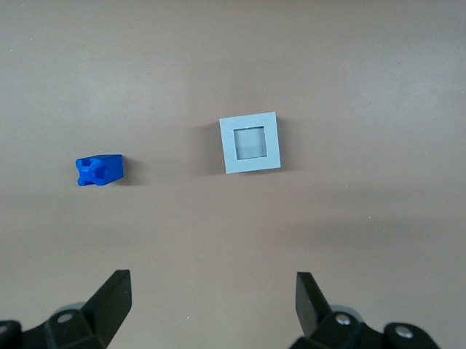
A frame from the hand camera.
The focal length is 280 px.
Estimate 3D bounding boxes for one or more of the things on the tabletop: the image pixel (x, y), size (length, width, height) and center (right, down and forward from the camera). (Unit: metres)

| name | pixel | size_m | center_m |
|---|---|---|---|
| blue plastic block | [98, 169] | [0.048, 0.048, 0.088] | [-0.232, -0.012, 0.502] |

